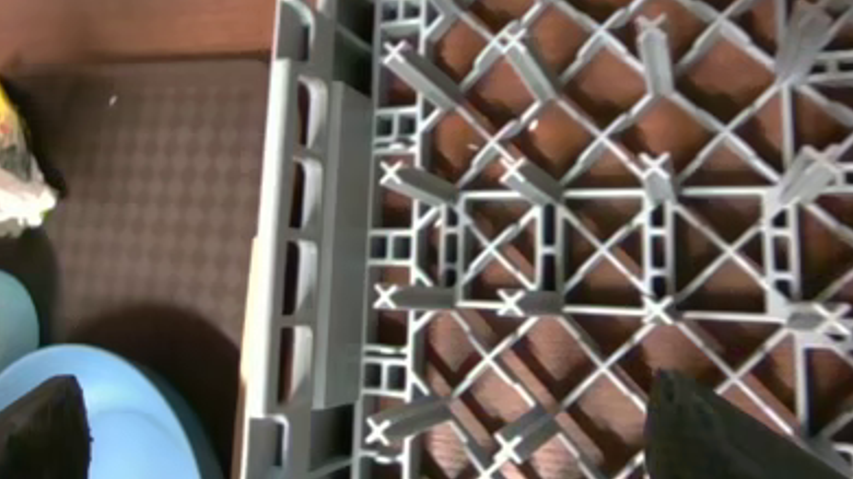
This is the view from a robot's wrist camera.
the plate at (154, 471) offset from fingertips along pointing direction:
24 cm
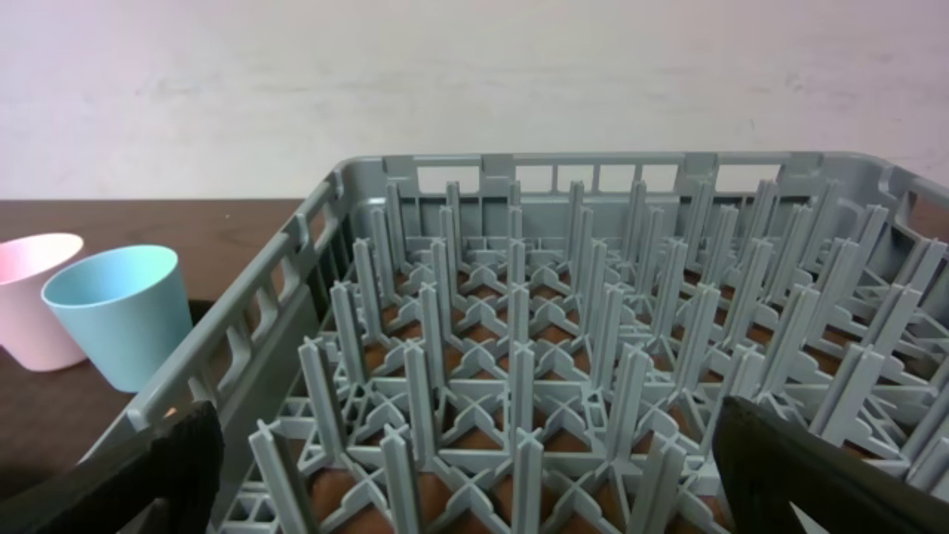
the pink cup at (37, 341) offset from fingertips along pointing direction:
20 cm
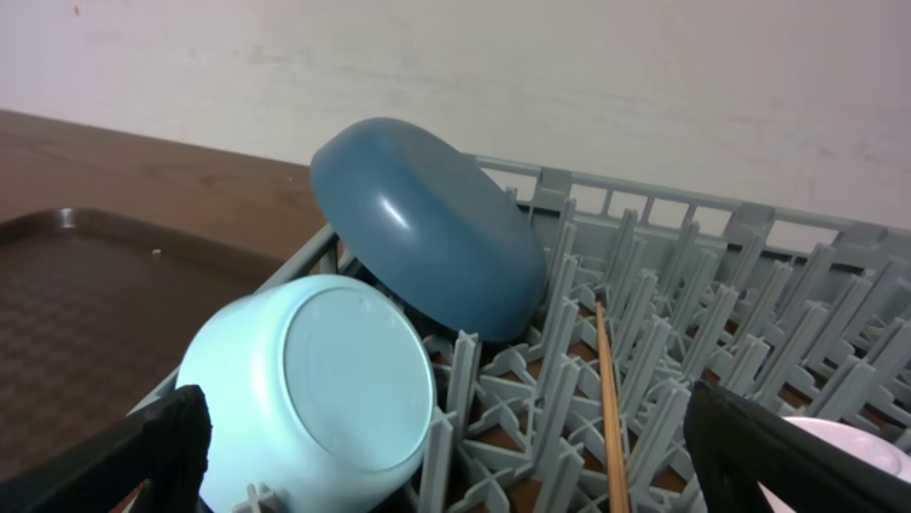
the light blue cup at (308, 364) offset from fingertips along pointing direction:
8 cm
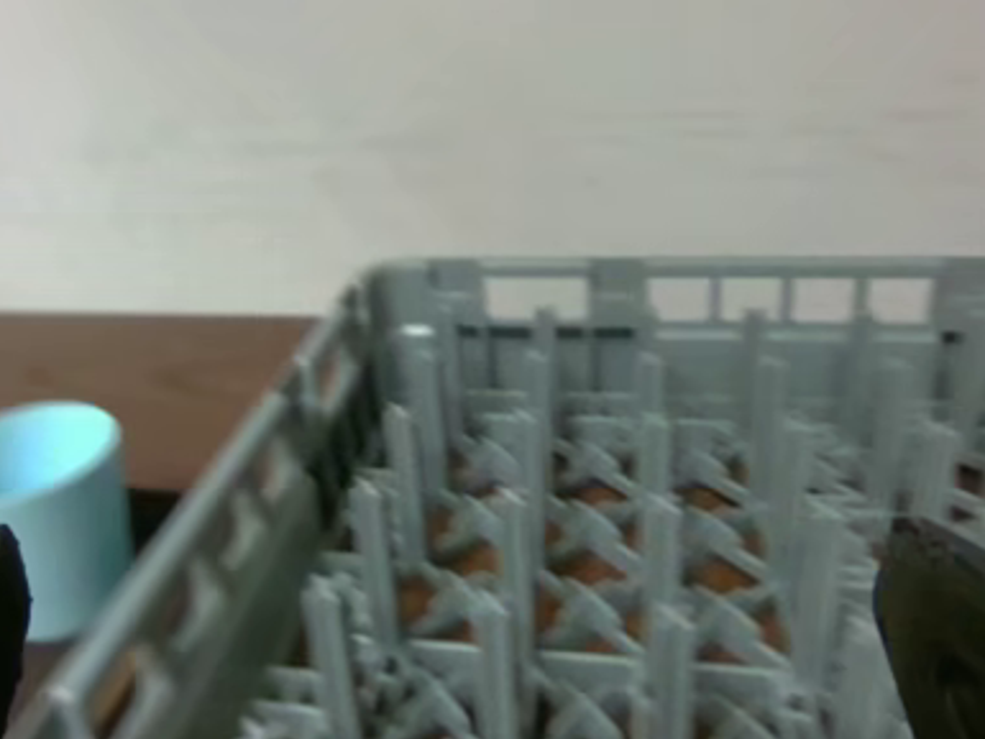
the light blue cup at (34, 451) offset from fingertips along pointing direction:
24 cm
